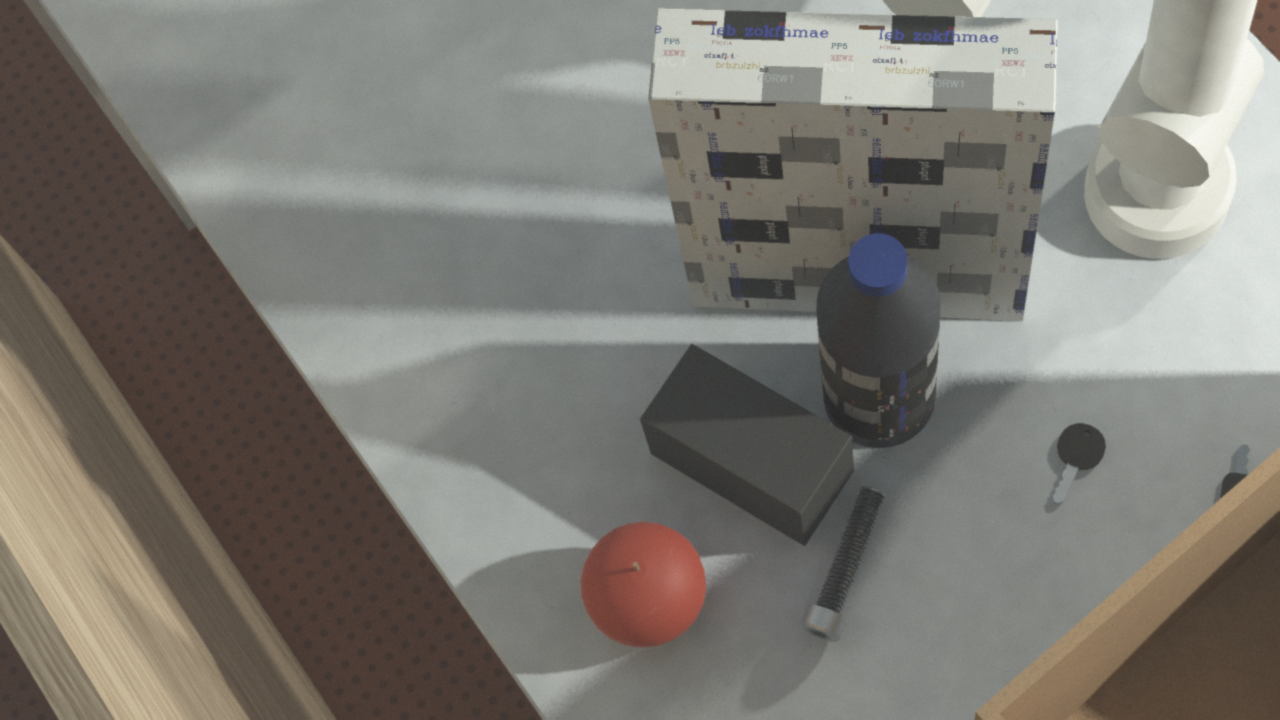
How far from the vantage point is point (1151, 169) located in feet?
4.059

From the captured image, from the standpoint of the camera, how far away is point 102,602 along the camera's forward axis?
1.132 metres

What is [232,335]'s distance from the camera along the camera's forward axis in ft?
6.838

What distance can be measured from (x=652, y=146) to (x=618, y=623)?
1.071ft

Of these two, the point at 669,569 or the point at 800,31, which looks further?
the point at 669,569

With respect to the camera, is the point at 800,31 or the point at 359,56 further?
the point at 359,56

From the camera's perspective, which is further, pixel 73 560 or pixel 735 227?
pixel 735 227

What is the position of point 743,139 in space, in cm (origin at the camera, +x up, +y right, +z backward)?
(11.3, 5.3, -112.8)

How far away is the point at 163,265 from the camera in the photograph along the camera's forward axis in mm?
2118

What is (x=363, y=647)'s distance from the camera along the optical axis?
1.961 meters

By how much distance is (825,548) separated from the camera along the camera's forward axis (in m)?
1.287

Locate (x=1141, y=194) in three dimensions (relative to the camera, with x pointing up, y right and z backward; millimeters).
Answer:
(97, 295, -1295)

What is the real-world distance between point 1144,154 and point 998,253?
97 millimetres

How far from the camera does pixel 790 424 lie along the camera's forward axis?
124.7cm

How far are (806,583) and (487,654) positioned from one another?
0.718m

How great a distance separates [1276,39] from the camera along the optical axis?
208.0 cm

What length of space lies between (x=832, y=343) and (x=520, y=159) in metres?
0.307
